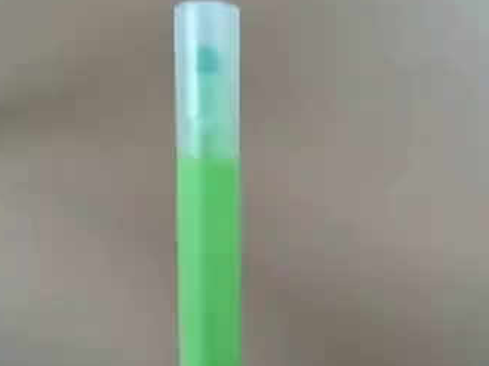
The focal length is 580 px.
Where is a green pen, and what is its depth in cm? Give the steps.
Pixel: (208, 257)
Edge pixels: (177, 265), (240, 264)
Span in the image = √((240 - 177)² + (265 - 264)²) = 63 px
True span ≈ 1.5 cm
Distance = focal length · true span / span in the image = 580 · 1.5 / 63 = 13.8 cm
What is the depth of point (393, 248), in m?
0.484
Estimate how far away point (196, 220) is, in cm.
13.3
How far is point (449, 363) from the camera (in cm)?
47.1
